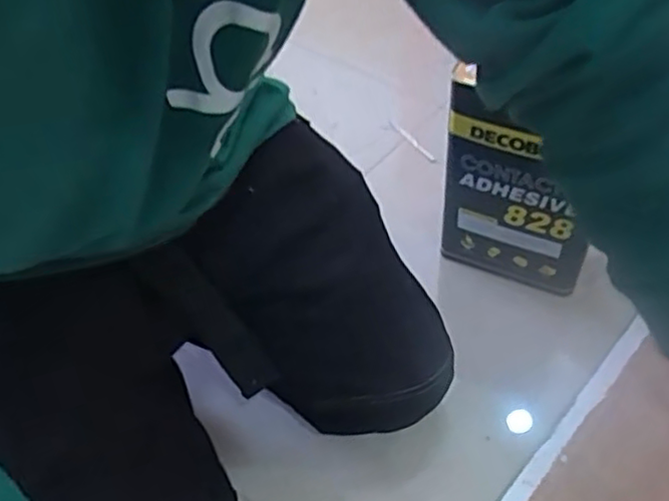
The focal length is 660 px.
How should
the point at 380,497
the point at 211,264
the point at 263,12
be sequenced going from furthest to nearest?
the point at 380,497 → the point at 211,264 → the point at 263,12

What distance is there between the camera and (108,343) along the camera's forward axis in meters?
0.46

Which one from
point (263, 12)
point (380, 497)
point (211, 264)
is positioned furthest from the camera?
point (380, 497)

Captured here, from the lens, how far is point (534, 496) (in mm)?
561

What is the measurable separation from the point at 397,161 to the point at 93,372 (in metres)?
0.56

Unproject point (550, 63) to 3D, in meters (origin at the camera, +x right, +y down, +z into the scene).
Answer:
(0.083, -0.070, 0.246)

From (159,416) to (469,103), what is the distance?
37.8 centimetres

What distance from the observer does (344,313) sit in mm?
529

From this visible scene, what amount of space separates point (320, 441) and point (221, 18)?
446mm

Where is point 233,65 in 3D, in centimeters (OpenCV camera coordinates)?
(-4.3, -8.1, 31.3)

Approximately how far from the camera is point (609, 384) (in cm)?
62.7

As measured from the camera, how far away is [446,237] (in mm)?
755

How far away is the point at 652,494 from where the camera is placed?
54.5 centimetres

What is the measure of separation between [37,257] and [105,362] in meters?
0.13

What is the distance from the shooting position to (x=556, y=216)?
25.33 inches

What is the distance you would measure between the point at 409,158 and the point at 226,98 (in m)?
0.61

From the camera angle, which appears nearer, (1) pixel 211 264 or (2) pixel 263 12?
(2) pixel 263 12

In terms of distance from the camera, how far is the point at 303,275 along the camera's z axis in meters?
0.53

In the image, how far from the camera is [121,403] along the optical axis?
0.46 metres

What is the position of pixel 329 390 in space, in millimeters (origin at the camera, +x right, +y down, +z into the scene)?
(-2, 118, 544)

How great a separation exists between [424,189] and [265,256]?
425mm

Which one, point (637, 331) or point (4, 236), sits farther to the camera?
point (637, 331)

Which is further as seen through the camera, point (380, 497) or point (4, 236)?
point (380, 497)
